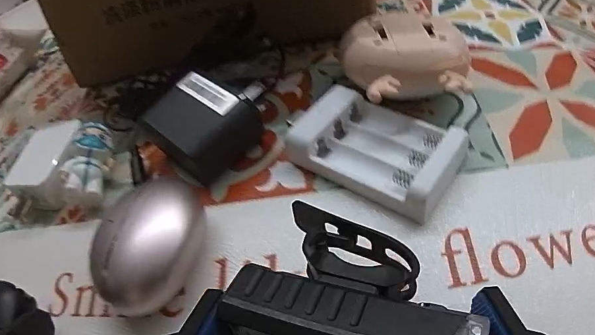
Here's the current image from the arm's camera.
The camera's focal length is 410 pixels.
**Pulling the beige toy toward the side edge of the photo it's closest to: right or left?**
Right

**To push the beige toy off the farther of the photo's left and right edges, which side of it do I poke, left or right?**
Right

